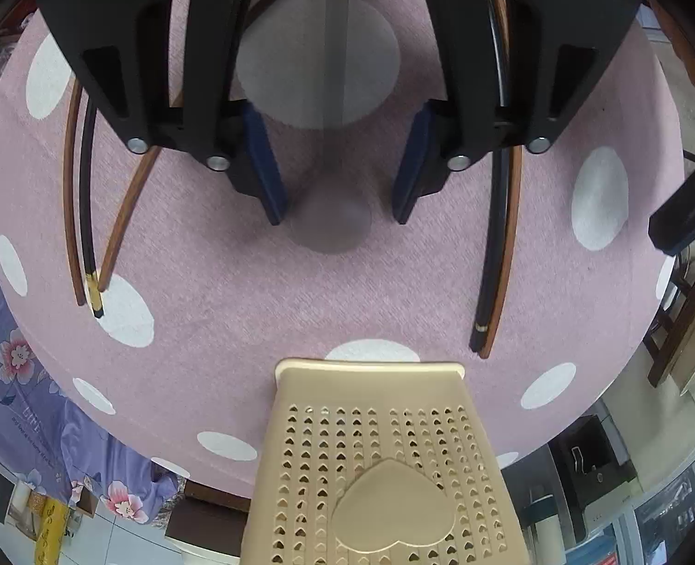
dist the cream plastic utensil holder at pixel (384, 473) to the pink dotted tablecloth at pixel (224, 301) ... 127 millimetres
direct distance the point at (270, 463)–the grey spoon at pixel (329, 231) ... 117 millimetres
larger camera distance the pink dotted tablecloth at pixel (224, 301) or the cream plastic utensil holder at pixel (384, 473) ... the pink dotted tablecloth
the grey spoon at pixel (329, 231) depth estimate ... 129 millimetres
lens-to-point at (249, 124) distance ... 66 millimetres
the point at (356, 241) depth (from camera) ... 135 millimetres
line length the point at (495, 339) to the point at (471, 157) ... 144 millimetres
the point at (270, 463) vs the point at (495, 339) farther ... the point at (495, 339)
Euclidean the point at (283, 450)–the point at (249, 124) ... 140 millimetres
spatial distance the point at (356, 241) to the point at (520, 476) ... 968 millimetres
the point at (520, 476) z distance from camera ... 618 millimetres
